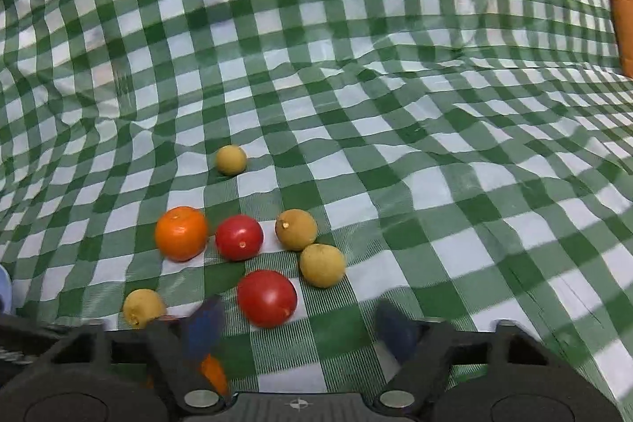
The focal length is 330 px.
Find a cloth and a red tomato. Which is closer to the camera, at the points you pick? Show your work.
Cloth: at (429, 90), depth ≈ 33.7 cm
Red tomato: at (267, 296), depth ≈ 16.4 cm
Comparison: 16.4 < 33.7
Closer: red tomato
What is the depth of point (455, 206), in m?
0.21
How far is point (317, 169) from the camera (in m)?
0.26
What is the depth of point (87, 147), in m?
0.36
